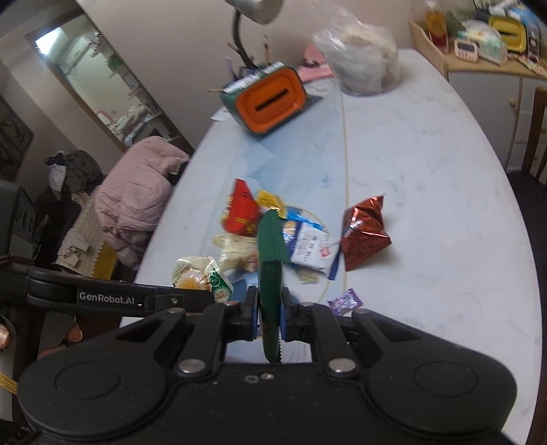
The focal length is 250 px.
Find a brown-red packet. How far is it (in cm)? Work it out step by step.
Position in the image: (365, 237)
Edges: (359, 203), (368, 258)
Size in the image = √((368 - 359)² + (258 - 203)²) = 56 px
Actual size ≈ 7.6 cm
Depth = focal length · actual size / size in the image = 250 · 7.6 / 56 = 33.9 cm
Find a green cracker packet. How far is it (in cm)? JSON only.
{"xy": [272, 271], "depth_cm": 10.3}
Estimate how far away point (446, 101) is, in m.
0.439
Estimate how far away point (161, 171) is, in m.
1.084
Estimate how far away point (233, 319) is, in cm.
9.6
